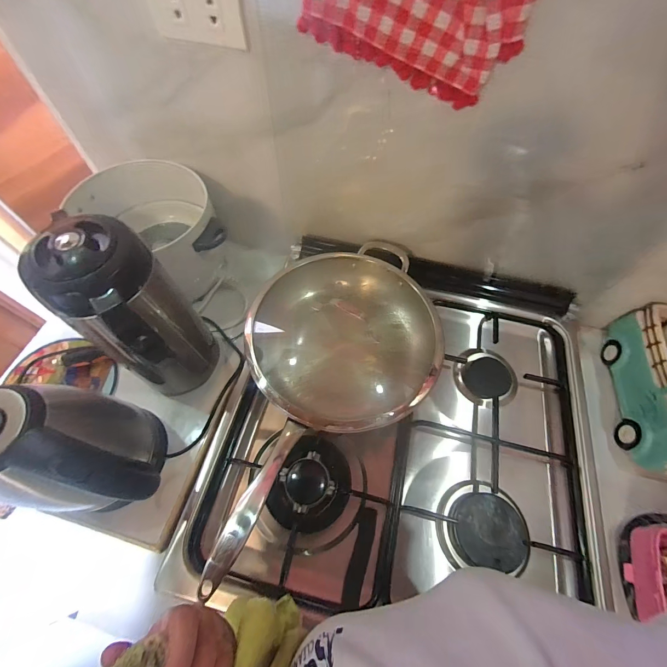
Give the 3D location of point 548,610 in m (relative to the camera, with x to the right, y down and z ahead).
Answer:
(0.131, 0.168, 0.193)

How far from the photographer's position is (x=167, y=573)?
1.421ft

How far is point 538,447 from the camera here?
523mm

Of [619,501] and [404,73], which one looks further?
[619,501]

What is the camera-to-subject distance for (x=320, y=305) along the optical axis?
48.2cm

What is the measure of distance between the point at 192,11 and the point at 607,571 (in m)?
0.889

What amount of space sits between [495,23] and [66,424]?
0.617m

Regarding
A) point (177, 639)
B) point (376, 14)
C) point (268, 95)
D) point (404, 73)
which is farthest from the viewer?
point (268, 95)

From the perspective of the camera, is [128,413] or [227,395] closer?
[128,413]

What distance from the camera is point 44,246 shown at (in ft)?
1.057

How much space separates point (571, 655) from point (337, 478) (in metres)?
0.337

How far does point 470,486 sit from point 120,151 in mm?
872

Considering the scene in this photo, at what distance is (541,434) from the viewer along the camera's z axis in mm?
532

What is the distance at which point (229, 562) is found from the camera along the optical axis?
33.2 cm

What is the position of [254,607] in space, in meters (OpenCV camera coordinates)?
(-0.066, 0.230, 0.267)

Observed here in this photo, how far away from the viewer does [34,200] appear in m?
1.228

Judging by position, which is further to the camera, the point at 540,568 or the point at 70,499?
the point at 540,568

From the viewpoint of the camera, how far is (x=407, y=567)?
0.469 meters

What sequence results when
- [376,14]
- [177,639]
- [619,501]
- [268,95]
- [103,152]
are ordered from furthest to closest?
[103,152], [619,501], [268,95], [376,14], [177,639]

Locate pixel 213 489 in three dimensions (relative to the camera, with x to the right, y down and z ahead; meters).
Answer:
(-0.180, 0.234, 0.476)

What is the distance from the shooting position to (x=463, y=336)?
634mm

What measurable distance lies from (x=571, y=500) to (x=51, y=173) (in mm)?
1845

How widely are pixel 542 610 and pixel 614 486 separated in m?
0.461
